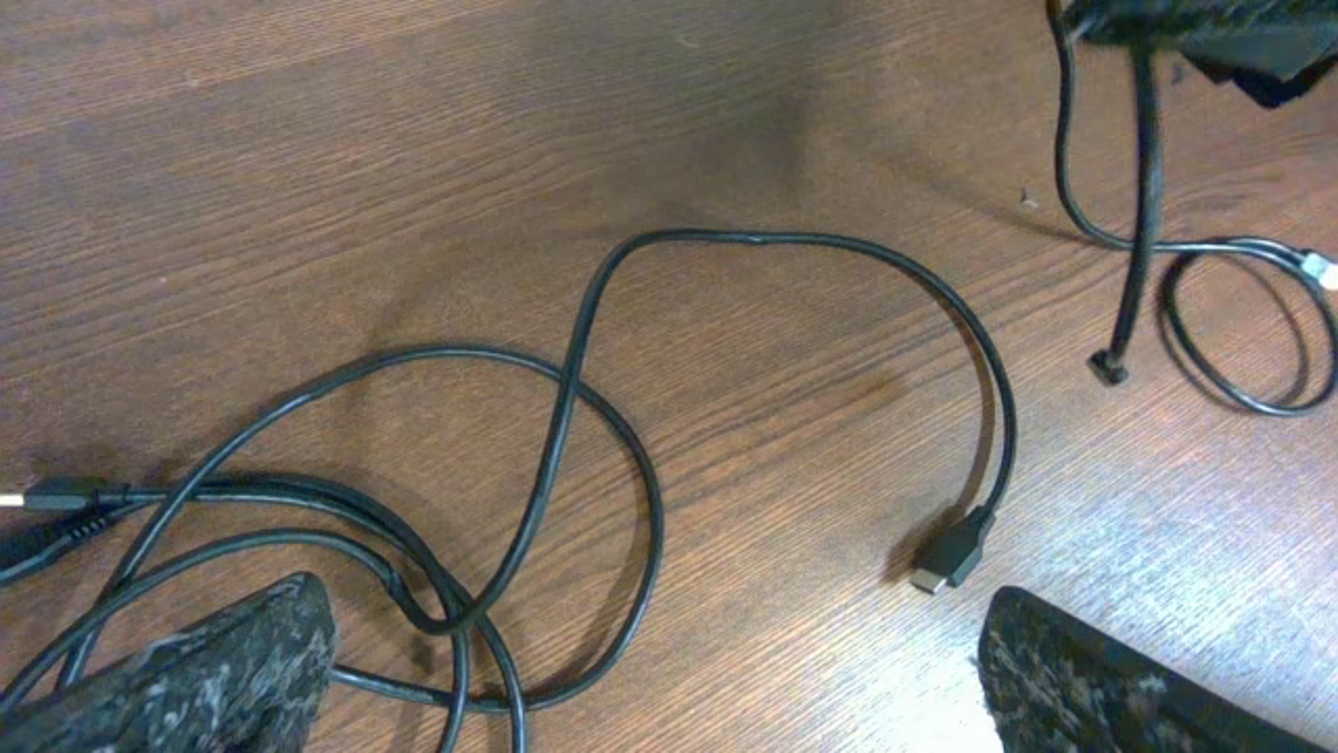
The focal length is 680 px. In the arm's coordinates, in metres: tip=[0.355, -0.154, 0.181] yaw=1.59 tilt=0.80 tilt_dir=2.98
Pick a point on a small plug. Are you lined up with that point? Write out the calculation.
Small plug: pixel (950, 557)
Going straight down, the gripper lands at: (579, 612)
Gap right in the image ≈ 0.165 m
Gap up in the image ≈ 0.025 m
Image right, in the arm's axes = (cos(yaw), sin(yaw)) = (cos(1.59), sin(1.59)) = (-0.019, 1.000)
Image up, in the arm's axes = (-sin(yaw), cos(yaw)) = (-1.000, -0.019)
Move = gap right * image right + gap up * image up = 0.165 * (-0.019, 1.000) + 0.025 * (-1.000, -0.019) = (-0.028, 0.165) m
New position = tip + move = (0.355, -0.154) + (-0.028, 0.165) = (0.327, 0.011) m
Distance to move = sqrt((-0.028)^2 + 0.165^2) = 0.167 m
Lined up (within 0.02 m)? 0.167 >= 0.02, so no
